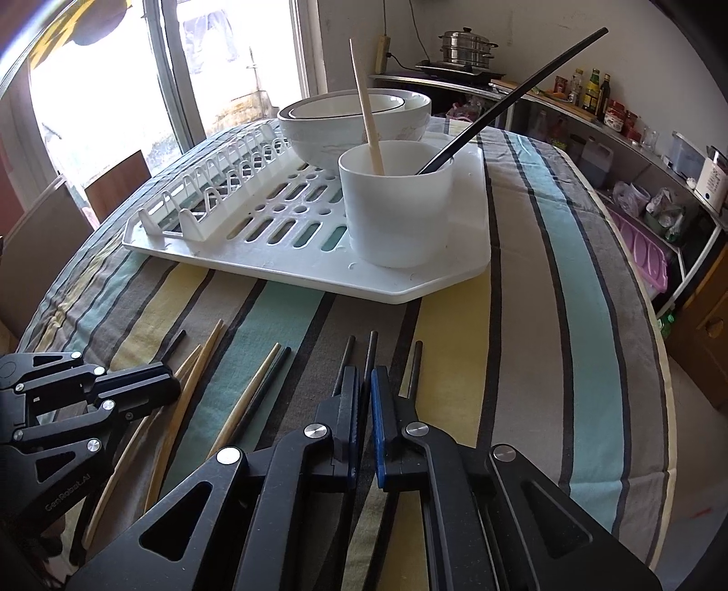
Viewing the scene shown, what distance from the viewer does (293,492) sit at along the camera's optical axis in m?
0.06

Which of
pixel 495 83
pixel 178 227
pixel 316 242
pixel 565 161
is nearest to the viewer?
pixel 316 242

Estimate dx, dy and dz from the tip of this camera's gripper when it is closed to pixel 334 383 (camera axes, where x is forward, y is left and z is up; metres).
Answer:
(0.012, 0.015, -0.004)

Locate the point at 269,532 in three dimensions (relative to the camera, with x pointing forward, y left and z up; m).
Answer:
(0.042, 0.019, -0.047)

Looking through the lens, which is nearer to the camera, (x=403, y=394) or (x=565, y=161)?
(x=403, y=394)

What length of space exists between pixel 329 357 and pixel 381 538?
0.10 meters

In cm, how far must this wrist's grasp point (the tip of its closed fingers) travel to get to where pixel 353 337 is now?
3.3

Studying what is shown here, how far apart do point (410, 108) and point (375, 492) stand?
300 mm

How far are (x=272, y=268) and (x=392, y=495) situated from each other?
0.15 meters

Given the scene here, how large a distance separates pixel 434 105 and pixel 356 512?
1.59m

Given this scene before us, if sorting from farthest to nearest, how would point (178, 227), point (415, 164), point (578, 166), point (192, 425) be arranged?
point (578, 166) > point (178, 227) > point (415, 164) > point (192, 425)

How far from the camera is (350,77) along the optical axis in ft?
3.46

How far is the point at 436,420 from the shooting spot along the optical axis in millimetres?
126

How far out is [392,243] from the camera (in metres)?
0.16

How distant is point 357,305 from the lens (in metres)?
0.17

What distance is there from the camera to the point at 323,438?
75 millimetres

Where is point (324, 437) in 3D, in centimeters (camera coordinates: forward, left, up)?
(7.5, 1.1, -3.9)

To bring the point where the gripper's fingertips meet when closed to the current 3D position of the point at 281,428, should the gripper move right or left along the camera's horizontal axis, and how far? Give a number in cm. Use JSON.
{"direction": "left", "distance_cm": 4.1}

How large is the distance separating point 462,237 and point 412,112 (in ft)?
0.40

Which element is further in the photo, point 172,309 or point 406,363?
point 172,309

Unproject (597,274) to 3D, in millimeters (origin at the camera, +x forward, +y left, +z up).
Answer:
(175, -201, 26)

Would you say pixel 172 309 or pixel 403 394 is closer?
pixel 403 394

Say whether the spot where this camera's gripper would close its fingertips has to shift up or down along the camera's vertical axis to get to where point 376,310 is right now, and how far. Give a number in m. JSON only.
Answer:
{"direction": "up", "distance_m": 0.033}

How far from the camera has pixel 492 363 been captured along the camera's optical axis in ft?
0.47

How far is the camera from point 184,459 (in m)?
0.11

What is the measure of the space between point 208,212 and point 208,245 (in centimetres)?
3.3

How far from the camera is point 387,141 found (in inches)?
6.58
